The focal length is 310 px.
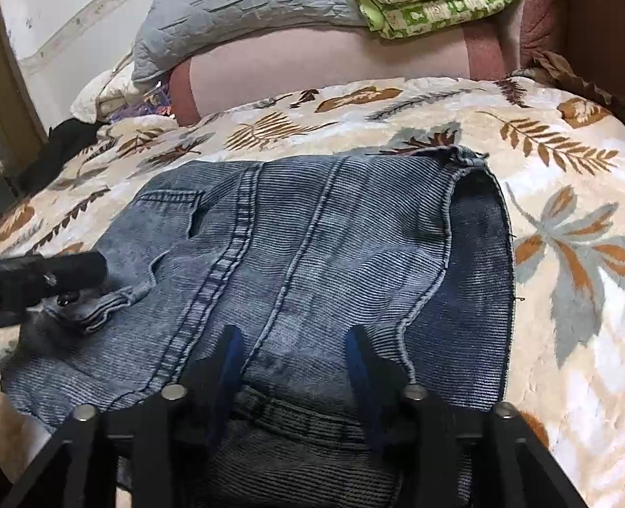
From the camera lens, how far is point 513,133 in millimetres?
279

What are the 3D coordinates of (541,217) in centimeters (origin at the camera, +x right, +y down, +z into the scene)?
(16.1, -2.5, 17.2)

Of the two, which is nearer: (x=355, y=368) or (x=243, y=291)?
(x=355, y=368)

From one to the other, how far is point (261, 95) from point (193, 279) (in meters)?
0.601

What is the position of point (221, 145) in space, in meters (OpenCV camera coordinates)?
(-0.135, -0.162, 0.429)

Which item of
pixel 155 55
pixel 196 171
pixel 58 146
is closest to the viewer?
pixel 196 171

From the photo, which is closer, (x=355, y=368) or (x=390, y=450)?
(x=390, y=450)

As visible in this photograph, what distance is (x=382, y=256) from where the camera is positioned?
0.137 m

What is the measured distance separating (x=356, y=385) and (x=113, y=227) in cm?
19.1

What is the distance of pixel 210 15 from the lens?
509mm

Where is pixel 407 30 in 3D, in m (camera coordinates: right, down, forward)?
(0.184, -0.409, 0.444)

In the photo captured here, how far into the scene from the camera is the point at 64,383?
9.5 centimetres

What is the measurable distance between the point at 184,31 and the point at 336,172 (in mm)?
683

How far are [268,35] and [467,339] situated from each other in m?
0.693

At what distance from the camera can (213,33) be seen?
1.792 ft

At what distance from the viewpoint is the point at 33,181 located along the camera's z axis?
592mm

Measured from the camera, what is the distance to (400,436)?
0.212 ft

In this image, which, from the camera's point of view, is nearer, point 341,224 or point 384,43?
point 341,224

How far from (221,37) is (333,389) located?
0.742 m

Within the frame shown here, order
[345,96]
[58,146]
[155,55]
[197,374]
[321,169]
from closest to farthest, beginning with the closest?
[197,374]
[321,169]
[345,96]
[155,55]
[58,146]

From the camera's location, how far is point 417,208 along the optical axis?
13.8 centimetres

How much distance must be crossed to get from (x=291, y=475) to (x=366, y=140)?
1.045 feet

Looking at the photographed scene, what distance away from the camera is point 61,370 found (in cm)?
10.0
